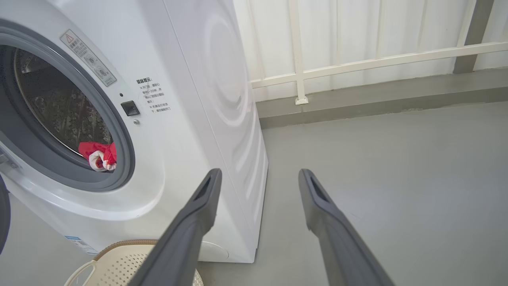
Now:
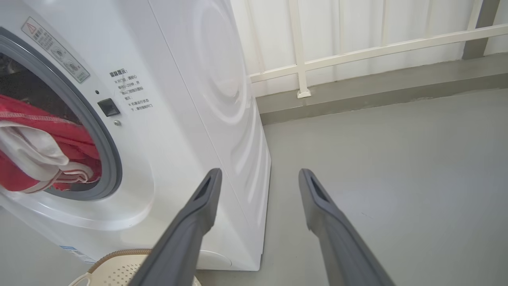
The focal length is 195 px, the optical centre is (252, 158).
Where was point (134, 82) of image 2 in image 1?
[157, 89]
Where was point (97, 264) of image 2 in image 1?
[102, 253]
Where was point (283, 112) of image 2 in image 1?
[281, 117]
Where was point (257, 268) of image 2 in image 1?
[252, 261]
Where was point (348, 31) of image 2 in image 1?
[345, 44]
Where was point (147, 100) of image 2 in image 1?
[166, 104]
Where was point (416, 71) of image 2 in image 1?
[409, 83]
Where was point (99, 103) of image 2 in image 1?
[122, 104]
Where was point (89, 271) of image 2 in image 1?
[95, 258]
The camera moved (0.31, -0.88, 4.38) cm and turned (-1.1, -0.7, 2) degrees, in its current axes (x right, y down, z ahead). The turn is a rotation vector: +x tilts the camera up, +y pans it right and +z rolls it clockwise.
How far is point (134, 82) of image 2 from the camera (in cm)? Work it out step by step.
Same point in image 1: (157, 89)
Lens distortion: small
With the camera's turn undone = (157, 89) rotated by (1.1, 0.7, -2) degrees = (157, 89)
Shift in x = 157 - 134 = 23 px
Pixels from centre = 157 - 252 = -95 px
Depth = (focal length × move right - pixels from centre × move ahead) / shift = (195 × 0.31 - (-95) × 4.38) / 23 = (60.45 - (-416.1)) / 23 = 476.55 / 23 = 20.7 cm
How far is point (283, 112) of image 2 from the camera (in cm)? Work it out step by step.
Same point in image 1: (281, 117)
Lens distortion: small
With the camera's turn undone = (281, 117) rotated by (1.1, 0.7, -2) degrees = (282, 112)
Shift in x = 282 - 283 = -1 px, too small to triangulate
Estimated depth ≈ 106.6 cm
